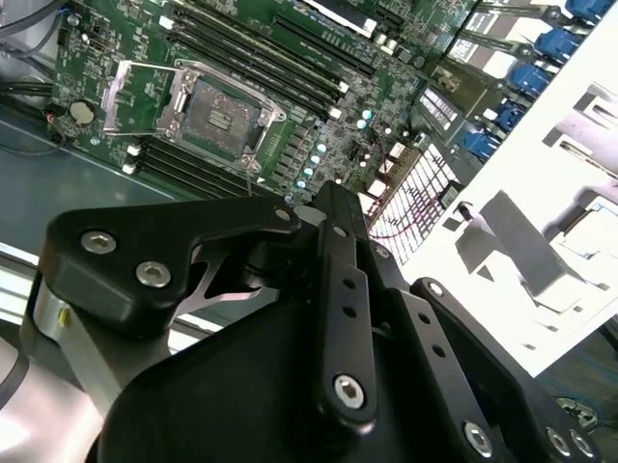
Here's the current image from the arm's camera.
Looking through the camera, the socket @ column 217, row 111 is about 33.7 cm away.
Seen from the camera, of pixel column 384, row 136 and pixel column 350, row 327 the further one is pixel column 384, row 136.
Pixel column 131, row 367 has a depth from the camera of 6.8 cm.
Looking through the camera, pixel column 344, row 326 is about 7.9 cm away.
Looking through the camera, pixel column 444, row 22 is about 29.6 cm away.
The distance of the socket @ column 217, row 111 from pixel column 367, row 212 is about 16.2 cm.
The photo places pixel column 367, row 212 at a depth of 35.3 cm.
